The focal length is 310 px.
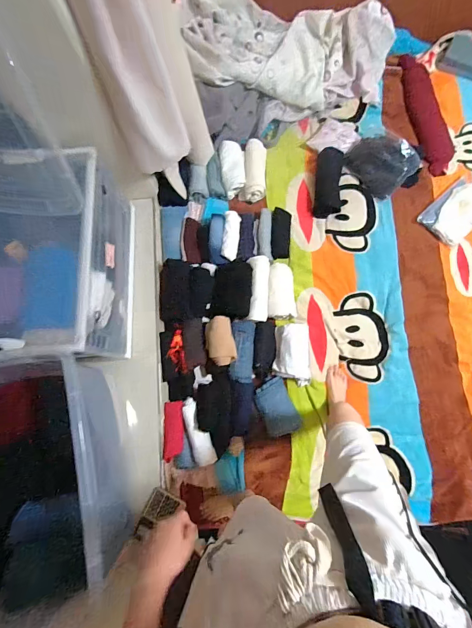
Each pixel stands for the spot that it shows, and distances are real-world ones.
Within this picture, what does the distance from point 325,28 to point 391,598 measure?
1.805m

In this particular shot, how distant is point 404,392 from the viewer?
4.177 feet

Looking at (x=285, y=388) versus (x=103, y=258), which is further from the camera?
(x=285, y=388)

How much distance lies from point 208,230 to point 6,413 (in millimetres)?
1034

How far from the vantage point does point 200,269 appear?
1.344 meters

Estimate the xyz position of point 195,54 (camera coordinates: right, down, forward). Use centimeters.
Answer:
(-15.3, -98.5, 119.2)

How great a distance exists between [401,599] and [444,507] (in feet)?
3.370

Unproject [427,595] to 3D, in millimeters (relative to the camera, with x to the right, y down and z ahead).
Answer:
(231, 340, 379)

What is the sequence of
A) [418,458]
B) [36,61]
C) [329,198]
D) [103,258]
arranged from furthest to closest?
[329,198], [418,458], [103,258], [36,61]

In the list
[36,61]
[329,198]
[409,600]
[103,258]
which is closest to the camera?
[409,600]

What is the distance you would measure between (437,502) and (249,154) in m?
1.615

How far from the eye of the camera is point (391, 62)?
1494 millimetres

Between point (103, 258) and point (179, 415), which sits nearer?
point (103, 258)

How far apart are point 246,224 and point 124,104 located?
0.657m

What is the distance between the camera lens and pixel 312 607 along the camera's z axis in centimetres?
38.1

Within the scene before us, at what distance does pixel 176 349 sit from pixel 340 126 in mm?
1201

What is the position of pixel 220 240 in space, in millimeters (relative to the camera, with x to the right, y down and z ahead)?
(-70, -322, 1377)

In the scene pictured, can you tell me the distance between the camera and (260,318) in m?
1.292

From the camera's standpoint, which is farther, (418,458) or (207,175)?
(207,175)

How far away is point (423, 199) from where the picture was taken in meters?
1.390

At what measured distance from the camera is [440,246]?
4.488 ft

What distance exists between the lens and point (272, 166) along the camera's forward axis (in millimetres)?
1491

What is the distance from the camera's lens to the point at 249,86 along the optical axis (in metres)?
1.338
